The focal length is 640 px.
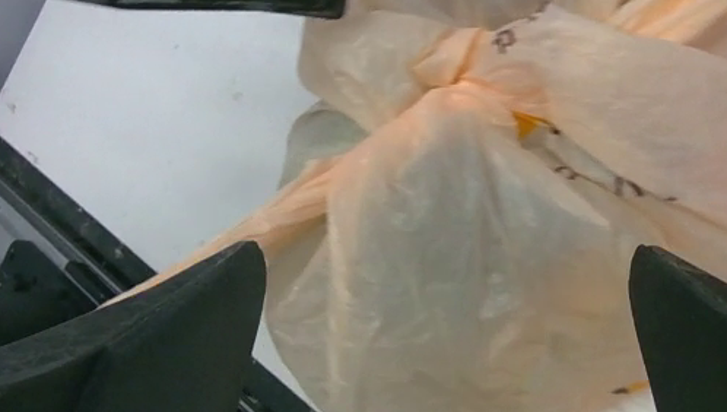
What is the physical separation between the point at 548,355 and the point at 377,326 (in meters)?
0.059

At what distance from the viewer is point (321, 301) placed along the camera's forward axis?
22.3 cm

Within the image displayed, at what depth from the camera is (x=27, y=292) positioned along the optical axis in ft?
1.684

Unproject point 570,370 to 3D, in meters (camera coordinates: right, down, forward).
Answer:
(0.073, 0.058, 0.216)

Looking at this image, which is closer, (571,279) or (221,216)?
(571,279)

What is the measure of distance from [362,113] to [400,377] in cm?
9.4

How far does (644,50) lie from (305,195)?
12.1cm

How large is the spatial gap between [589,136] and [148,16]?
44.8 centimetres

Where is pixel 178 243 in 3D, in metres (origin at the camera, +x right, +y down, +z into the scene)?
(-0.128, 0.026, 0.474)

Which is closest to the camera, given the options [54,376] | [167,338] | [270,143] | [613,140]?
[54,376]

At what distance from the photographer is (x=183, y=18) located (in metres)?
0.520

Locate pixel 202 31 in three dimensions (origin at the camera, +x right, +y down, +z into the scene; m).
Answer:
(-0.121, -0.134, 0.504)

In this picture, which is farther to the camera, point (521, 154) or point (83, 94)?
point (83, 94)

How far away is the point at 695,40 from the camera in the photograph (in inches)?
7.87

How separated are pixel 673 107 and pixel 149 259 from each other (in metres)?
0.397

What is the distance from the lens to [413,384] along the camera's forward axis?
0.701 feet

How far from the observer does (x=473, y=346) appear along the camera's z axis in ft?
0.681

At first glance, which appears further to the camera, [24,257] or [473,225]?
[24,257]

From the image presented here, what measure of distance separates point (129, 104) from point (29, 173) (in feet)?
0.448

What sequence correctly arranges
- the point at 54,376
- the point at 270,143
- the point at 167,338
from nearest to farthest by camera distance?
the point at 54,376 < the point at 167,338 < the point at 270,143

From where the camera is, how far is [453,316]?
0.674 ft

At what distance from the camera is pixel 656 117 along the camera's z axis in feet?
0.622

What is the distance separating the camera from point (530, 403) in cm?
22.0
